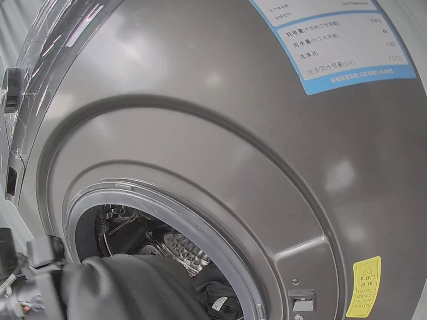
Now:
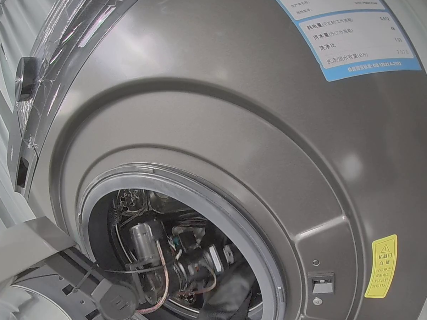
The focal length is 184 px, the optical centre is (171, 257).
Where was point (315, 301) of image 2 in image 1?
[297, 318]
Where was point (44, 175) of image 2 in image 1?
[31, 185]
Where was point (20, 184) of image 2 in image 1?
[9, 192]
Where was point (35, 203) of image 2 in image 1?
[25, 210]
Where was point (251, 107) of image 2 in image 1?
[227, 124]
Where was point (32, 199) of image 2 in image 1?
[23, 206]
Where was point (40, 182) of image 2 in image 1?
[28, 191]
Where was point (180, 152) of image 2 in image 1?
[158, 170]
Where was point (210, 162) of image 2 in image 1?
[187, 180]
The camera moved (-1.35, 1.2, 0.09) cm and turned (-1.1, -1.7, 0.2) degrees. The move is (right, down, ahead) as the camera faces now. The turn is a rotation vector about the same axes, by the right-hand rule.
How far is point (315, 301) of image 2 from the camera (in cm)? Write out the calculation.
Match in image 1: (297, 318)
Lens distortion: too large to triangulate
Estimated depth ≈ 13.8 cm
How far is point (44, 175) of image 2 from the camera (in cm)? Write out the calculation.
Match in image 1: (31, 185)
Lens distortion: too large to triangulate
Estimated depth ≈ 24.4 cm
